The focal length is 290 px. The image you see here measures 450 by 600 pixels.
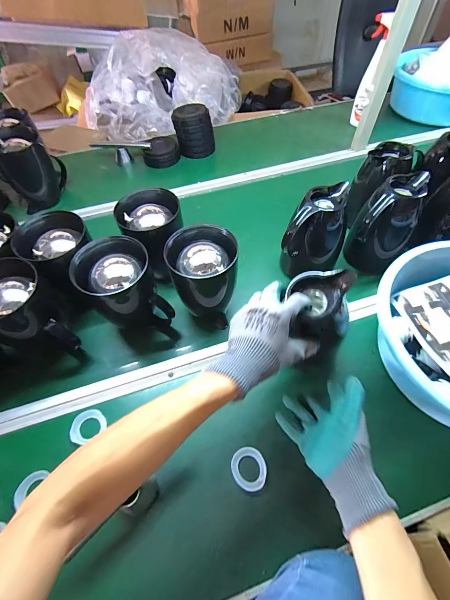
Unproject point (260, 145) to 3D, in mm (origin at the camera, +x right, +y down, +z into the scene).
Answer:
(126, -549, 1044)

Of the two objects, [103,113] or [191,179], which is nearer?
[191,179]

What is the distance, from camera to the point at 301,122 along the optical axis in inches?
39.85

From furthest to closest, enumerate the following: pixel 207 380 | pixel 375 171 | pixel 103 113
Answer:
pixel 103 113 > pixel 375 171 > pixel 207 380

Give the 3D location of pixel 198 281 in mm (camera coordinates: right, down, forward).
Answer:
(-48, -33, 526)

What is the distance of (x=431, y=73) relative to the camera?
105.0 cm

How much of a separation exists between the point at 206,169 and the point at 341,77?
118.6 cm

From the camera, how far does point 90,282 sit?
51.9 centimetres

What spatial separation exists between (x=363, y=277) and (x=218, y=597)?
64.7 cm

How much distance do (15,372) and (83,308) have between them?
0.627 feet

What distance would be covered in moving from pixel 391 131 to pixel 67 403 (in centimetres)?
151.8

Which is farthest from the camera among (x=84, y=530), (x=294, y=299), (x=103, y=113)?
(x=103, y=113)

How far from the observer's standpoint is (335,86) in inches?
65.28

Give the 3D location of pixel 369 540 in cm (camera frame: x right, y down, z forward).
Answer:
(14.8, 24.8, 30.2)

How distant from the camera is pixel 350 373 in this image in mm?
591

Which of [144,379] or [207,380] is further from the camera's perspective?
[144,379]

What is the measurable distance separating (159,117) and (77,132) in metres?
0.422

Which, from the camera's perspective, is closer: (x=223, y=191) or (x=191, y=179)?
(x=223, y=191)

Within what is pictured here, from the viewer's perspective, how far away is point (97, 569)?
420 millimetres

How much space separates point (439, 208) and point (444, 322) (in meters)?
0.300

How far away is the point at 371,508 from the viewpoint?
1.030 ft

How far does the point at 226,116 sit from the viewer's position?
1.360 meters

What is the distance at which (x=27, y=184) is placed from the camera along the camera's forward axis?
0.795m
